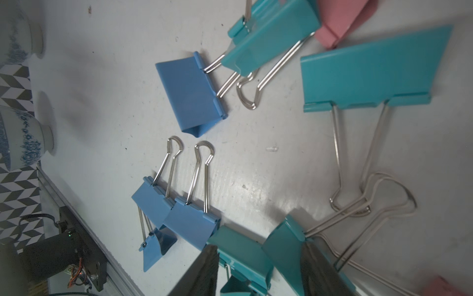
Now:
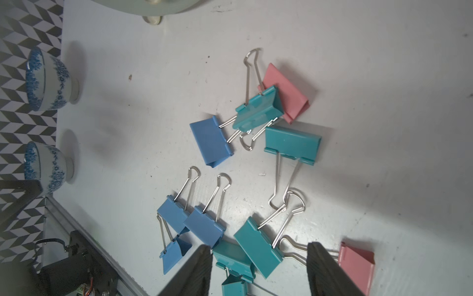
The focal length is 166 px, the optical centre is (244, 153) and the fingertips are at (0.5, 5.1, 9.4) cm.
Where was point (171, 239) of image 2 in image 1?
[150, 232]
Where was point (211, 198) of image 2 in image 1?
[195, 182]
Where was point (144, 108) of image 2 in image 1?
[110, 55]
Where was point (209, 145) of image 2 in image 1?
[187, 102]
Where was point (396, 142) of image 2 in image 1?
out of view
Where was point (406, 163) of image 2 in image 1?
out of view
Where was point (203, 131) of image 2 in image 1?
[178, 78]
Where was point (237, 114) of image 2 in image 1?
[231, 43]
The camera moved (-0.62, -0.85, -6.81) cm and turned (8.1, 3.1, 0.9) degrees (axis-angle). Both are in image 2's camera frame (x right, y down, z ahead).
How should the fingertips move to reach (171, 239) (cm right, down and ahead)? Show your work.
Match in image 1: (150, 232)
Lens distortion: small
Corrected for the turn = (150, 232) rotated by (-8.1, -3.1, -0.9) degrees = (131, 268)
Shift in x = 131 - 171 = -40 px
Pixels from centre = 131 - 244 = -113 px
Depth = (focal length * move right - pixels from centre * move ahead) / shift = (166 * (-0.62) - (-113) * (-6.81)) / (-40) = (-102.92 - 769.53) / (-40) = -872.45 / (-40) = 21.8 cm
Right of the camera ≈ -9.7 cm
Down from the camera ≈ 10.6 cm
Offset = (right, down, depth) - fingertips = (-9.7, 10.6, 21.8) - (0.5, 5.1, 9.4) = (-10.2, 5.5, 12.4) cm
Between the fingers? no
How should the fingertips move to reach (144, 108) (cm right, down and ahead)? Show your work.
Match in image 1: (110, 55)
Lens distortion: small
Corrected for the turn = (110, 55) rotated by (-8.1, -3.1, -0.9) degrees = (103, 83)
Shift in x = 103 - 144 = -41 px
Pixels from centre = 103 - 244 = -141 px
Depth = (focal length * move right - pixels from centre * move ahead) / shift = (166 * (-0.62) - (-141) * (-6.81)) / (-41) = (-102.92 - 960.21) / (-41) = -1063.13 / (-41) = 25.9 cm
Right of the camera ≈ -15.8 cm
Down from the camera ≈ -6.5 cm
Offset = (right, down, depth) - fingertips = (-15.8, -6.5, 25.9) - (0.5, 5.1, 9.4) = (-16.3, -11.6, 16.5) cm
Between the fingers? no
